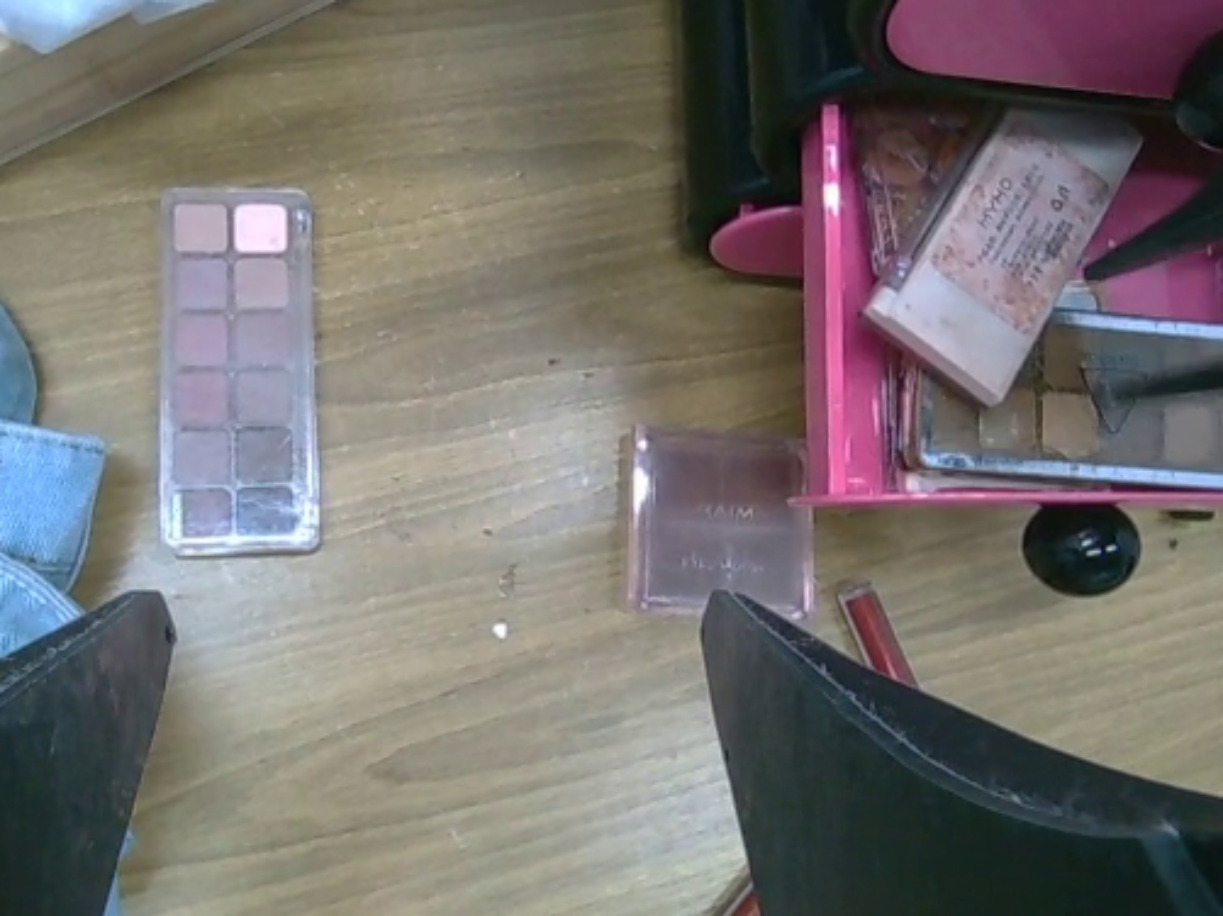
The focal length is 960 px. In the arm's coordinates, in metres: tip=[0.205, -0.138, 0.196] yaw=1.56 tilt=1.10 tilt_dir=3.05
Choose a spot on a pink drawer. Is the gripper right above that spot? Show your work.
Pink drawer: at (844, 352)
Going straight down, the gripper lands at: (377, 671)
Error right in the image: about 0.125 m
Error up in the image: about 0.084 m
Image right, in the arm's axes = (cos(yaw), sin(yaw)) = (cos(1.56), sin(1.56)) = (0.011, 1.000)
Image up, in the arm's axes = (-sin(yaw), cos(yaw)) = (-1.000, 0.011)
Move = error right * image right + error up * image up = 0.125 * (0.011, 1.000) + 0.084 * (-1.000, 0.011) = (-0.083, 0.126) m
Goal = tip + move = (0.205, -0.138) + (-0.083, 0.126) = (0.122, -0.012) m
Length of the move = sqrt((-0.083)^2 + 0.126^2) = 0.151 m
Lined up (within 0.02 m)? 0.151 >= 0.02, so no
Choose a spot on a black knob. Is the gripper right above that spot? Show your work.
Black knob: at (1082, 549)
Going straight down, the gripper lands at: (377, 671)
Error right in the image: about 0.201 m
Error up in the image: about 0.031 m
Image right, in the arm's axes = (cos(yaw), sin(yaw)) = (cos(1.56), sin(1.56)) = (0.011, 1.000)
Image up, in the arm's axes = (-sin(yaw), cos(yaw)) = (-1.000, 0.011)
Move = error right * image right + error up * image up = 0.201 * (0.011, 1.000) + 0.031 * (-1.000, 0.011) = (-0.029, 0.201) m
Goal = tip + move = (0.205, -0.138) + (-0.029, 0.201) = (0.176, 0.063) m
Length of the move = sqrt((-0.029)^2 + 0.201^2) = 0.203 m
Lined up (within 0.02 m)? 0.203 >= 0.02, so no
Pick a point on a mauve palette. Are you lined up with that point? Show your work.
Mauve palette: at (237, 371)
Going straight down, the gripper lands at: (377, 671)
Error right in the image: about -0.050 m
Error up in the image: about 0.103 m
Image right, in the arm's axes = (cos(yaw), sin(yaw)) = (cos(1.56), sin(1.56)) = (0.011, 1.000)
Image up, in the arm's axes = (-sin(yaw), cos(yaw)) = (-1.000, 0.011)
Move = error right * image right + error up * image up = -0.050 * (0.011, 1.000) + 0.103 * (-1.000, 0.011) = (-0.104, -0.049) m
Goal = tip + move = (0.205, -0.138) + (-0.104, -0.049) = (0.101, -0.187) m
Length of the move = sqrt((-0.104)^2 + (-0.049)^2) = 0.115 m
Lined up (within 0.02 m)? 0.115 >= 0.02, so no
